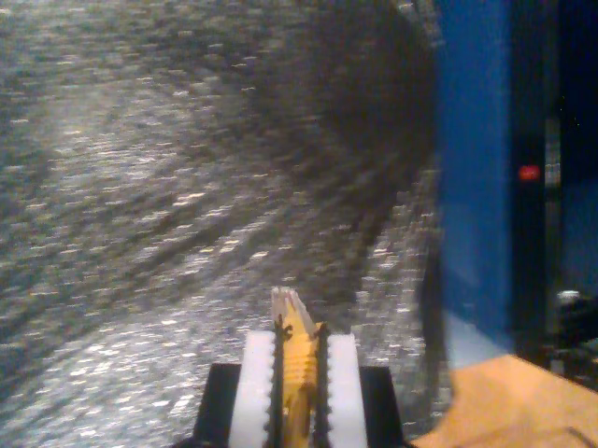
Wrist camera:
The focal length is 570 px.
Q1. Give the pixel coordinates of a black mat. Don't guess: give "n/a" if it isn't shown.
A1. (140,187)

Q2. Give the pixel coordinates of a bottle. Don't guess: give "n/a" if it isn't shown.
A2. n/a

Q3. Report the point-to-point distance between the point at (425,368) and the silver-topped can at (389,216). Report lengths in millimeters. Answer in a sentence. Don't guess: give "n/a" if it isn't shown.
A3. n/a

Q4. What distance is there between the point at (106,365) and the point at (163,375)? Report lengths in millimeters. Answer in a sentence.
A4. The point at (163,375) lies at a distance from the point at (106,365) of about 29 mm.

